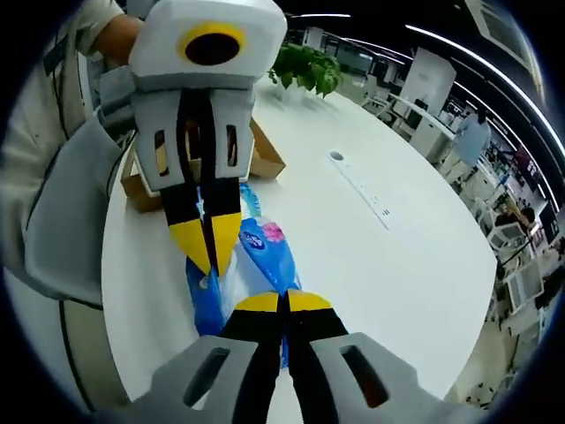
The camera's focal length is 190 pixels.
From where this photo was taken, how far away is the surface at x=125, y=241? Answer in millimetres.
It's roughly 240 mm from the lens.
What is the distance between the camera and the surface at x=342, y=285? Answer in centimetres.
The camera is 27.0 cm from the surface at x=342, y=285.
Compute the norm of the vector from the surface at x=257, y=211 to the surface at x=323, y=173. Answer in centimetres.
approx 22.4 cm
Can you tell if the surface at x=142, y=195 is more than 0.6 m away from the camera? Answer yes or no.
No
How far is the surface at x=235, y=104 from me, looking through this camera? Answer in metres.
0.102 m.
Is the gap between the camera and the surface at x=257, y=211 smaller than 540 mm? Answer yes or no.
Yes
